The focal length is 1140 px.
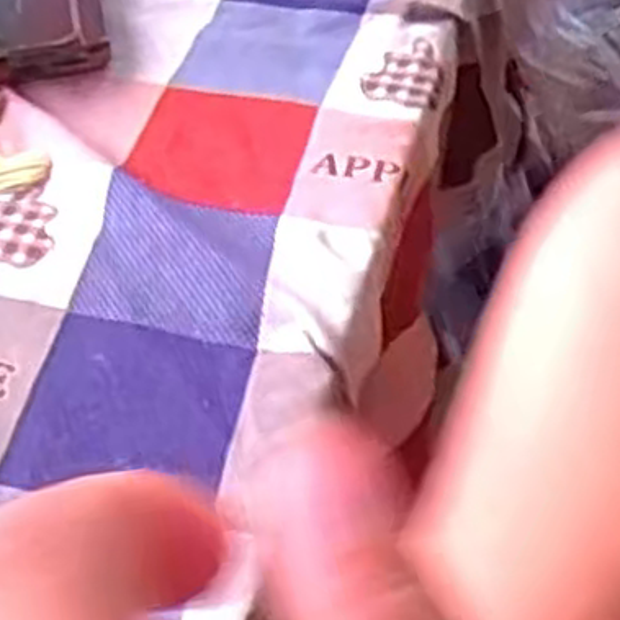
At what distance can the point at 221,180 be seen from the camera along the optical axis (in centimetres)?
48.3

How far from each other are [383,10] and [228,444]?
0.27m

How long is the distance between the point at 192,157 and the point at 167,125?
0.02m

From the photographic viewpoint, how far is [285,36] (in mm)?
554

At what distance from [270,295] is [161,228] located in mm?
56

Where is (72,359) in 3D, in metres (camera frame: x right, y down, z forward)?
(-0.085, 0.018, 0.405)

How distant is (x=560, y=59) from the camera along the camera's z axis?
0.76 meters

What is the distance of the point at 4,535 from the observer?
4.64 inches

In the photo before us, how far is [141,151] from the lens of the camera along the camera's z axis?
48.9cm

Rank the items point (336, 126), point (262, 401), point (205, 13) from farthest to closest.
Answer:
point (205, 13)
point (336, 126)
point (262, 401)

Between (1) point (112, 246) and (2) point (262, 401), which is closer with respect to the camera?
(2) point (262, 401)

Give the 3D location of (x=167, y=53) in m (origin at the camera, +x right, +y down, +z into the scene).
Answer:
(-0.069, -0.125, 0.548)

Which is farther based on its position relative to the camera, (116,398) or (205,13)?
(205,13)

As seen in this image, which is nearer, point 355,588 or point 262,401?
point 355,588

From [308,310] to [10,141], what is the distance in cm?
16.7

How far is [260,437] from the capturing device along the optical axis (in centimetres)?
38.1

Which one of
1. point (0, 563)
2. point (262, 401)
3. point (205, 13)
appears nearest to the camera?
point (0, 563)

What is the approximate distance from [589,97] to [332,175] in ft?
1.13

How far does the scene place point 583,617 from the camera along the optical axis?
17.6cm

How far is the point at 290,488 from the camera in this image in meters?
0.13

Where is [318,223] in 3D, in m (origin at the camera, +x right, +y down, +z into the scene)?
(0.003, -0.035, 0.456)

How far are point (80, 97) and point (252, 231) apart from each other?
0.411 ft

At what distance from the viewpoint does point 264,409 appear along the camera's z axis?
389mm
